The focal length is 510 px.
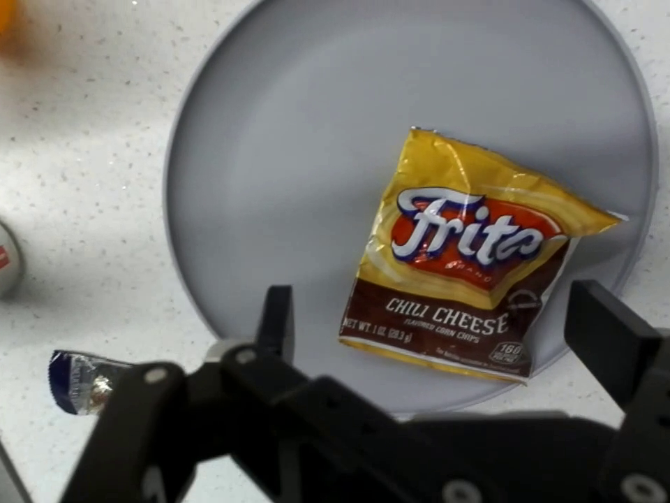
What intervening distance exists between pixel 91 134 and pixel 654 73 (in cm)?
30.0

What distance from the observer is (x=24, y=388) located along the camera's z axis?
33.0 cm

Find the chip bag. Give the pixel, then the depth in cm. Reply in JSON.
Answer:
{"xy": [455, 258], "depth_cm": 28.0}

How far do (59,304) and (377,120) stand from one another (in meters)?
0.218

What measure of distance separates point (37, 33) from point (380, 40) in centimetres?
17.1

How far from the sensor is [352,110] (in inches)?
10.53

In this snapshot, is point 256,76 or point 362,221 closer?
point 256,76

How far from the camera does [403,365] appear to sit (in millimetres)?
326

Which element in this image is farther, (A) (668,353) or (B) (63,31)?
(B) (63,31)

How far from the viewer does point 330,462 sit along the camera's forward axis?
0.086m

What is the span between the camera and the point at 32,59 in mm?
257

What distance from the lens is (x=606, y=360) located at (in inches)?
5.36

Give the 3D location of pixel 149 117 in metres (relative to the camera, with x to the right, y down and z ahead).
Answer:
(-0.098, -0.071, 0.269)

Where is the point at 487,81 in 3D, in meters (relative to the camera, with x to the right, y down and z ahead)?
(0.079, -0.088, 0.264)

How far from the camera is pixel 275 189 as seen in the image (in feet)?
0.927

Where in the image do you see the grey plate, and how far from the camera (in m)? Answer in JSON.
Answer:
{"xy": [274, 175], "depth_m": 0.279}

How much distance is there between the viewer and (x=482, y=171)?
0.855ft

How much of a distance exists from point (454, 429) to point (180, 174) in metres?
0.217

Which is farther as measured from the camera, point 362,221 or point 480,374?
point 480,374
